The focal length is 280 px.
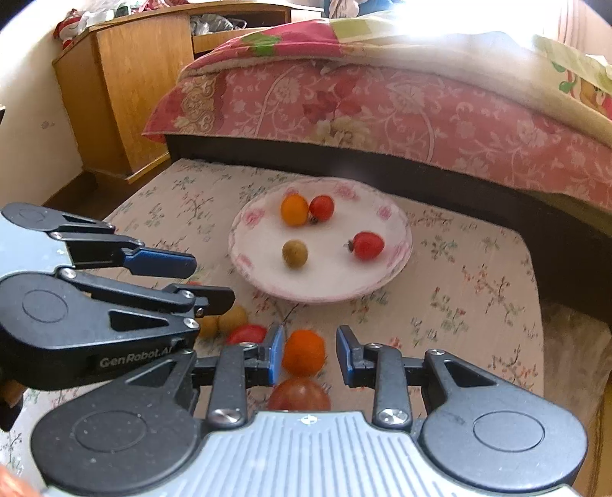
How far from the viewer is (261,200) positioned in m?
0.318

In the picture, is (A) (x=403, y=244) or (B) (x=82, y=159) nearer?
(A) (x=403, y=244)

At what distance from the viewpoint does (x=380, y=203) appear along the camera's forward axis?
31.0 centimetres

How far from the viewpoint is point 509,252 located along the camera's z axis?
0.279 m

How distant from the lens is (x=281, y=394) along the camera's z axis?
170 millimetres

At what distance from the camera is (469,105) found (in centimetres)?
26.0

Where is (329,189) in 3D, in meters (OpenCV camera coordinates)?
(0.025, -0.092, 0.337)

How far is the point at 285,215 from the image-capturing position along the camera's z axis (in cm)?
30.9

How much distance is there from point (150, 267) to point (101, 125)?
0.852 metres

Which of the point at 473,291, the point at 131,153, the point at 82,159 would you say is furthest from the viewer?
the point at 82,159

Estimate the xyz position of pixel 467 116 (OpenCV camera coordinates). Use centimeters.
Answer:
(18.8, -17.6, 26.6)

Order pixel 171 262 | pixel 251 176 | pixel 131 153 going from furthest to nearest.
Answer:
pixel 131 153, pixel 251 176, pixel 171 262

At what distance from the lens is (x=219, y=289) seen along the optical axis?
16.7 centimetres

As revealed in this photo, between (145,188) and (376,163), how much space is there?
0.367m

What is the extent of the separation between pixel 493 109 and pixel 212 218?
14.98 inches

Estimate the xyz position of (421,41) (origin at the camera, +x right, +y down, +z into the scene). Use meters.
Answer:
(0.137, -0.272, 0.246)

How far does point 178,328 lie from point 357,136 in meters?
0.319

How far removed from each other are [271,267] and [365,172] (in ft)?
0.615

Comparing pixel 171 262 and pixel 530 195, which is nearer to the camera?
pixel 171 262

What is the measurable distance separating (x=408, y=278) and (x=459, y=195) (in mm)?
146

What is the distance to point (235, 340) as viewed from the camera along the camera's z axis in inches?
8.28

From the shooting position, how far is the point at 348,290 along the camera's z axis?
24.7 centimetres

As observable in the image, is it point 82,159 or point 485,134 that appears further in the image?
point 82,159
